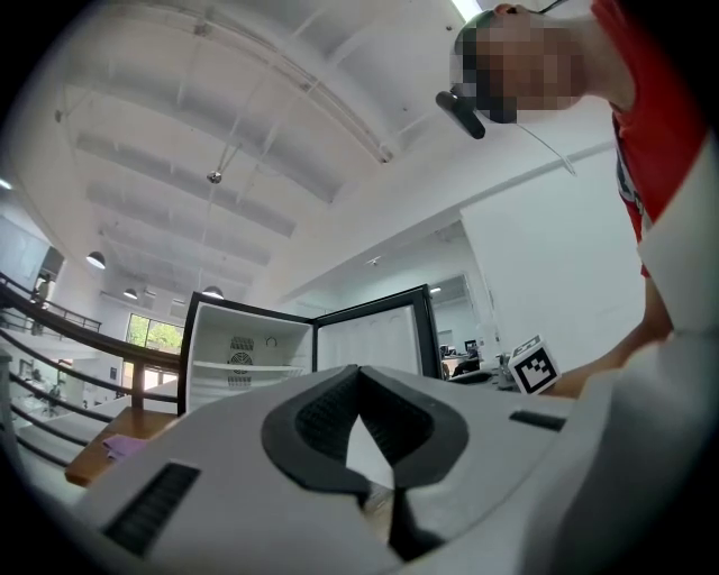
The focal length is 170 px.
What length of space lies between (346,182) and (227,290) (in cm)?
639.5

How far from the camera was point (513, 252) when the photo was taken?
94.8 centimetres

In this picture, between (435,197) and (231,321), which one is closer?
(231,321)

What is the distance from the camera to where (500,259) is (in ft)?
3.313

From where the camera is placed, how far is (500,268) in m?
1.000

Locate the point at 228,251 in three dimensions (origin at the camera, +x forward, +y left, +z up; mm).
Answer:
(4020, 3628, 971)

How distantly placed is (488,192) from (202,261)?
657.8cm

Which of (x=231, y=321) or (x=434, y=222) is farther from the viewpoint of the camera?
(x=434, y=222)

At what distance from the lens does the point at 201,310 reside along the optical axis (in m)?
0.374

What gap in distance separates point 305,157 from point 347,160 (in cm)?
66.4

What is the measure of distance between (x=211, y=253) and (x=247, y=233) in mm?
1519

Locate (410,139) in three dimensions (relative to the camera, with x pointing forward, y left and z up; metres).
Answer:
(1.867, -0.722, 2.027)

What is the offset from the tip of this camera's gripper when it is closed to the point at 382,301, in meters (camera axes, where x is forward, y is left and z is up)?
(0.328, -0.055, 0.012)

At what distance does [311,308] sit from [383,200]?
3.313m

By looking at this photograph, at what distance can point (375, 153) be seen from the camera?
6.407 ft

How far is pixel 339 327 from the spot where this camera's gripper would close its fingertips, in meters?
0.429

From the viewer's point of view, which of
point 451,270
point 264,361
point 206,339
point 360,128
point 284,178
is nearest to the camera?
point 206,339

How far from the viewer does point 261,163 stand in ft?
6.467

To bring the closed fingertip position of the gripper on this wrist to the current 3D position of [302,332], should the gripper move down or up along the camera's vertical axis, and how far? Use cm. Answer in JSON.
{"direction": "down", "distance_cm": 13.5}

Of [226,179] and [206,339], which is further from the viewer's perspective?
[226,179]

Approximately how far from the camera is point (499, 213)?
3.448 ft

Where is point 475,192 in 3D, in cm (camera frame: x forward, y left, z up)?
(114.3, -97.6, 77.7)

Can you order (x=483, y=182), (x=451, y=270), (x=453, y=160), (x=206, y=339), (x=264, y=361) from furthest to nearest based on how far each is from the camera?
(x=451, y=270), (x=453, y=160), (x=483, y=182), (x=264, y=361), (x=206, y=339)

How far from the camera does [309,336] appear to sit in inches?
24.14

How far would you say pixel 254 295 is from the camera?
4782 millimetres

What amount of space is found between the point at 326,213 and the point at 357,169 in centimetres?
92.6

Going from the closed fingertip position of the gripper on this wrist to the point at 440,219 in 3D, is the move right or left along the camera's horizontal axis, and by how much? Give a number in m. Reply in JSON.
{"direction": "right", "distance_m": 0.756}
